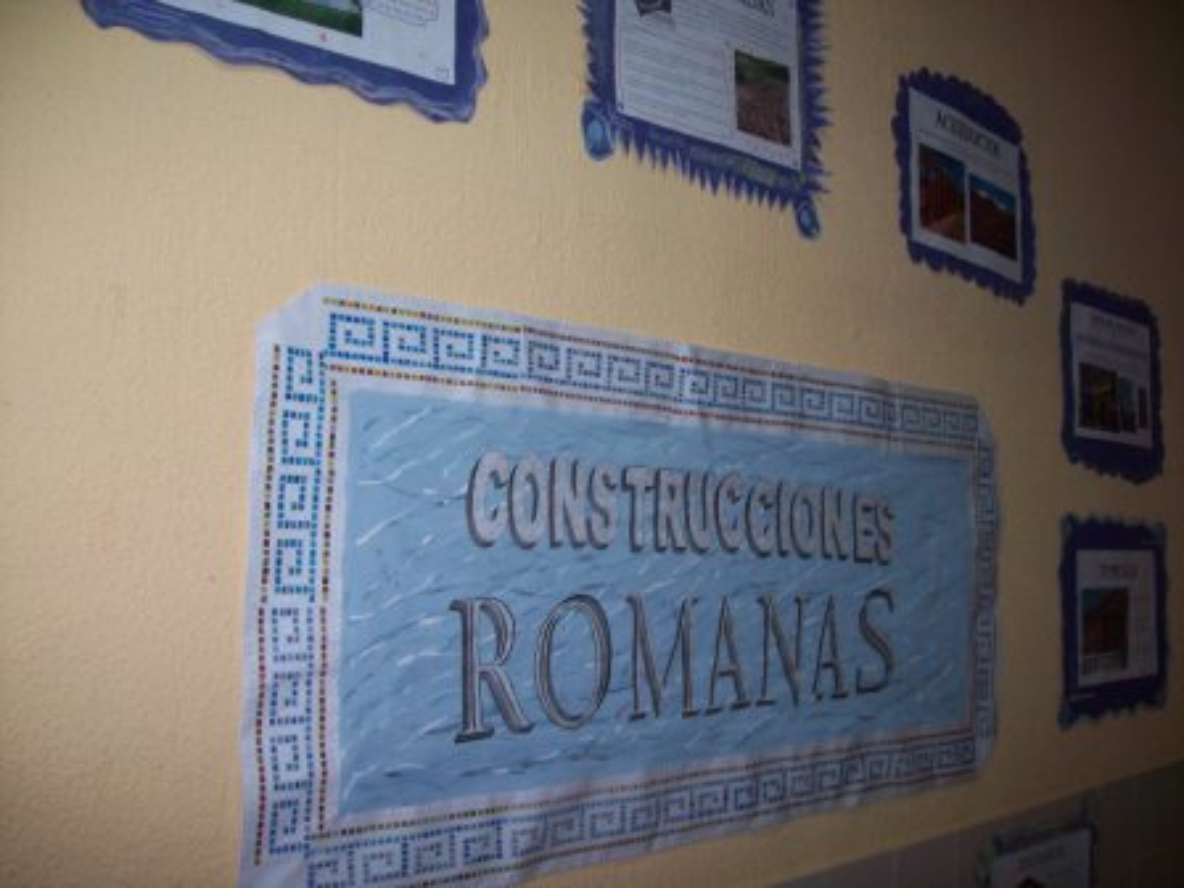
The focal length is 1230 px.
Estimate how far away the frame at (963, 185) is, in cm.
171.7
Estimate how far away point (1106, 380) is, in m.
2.017
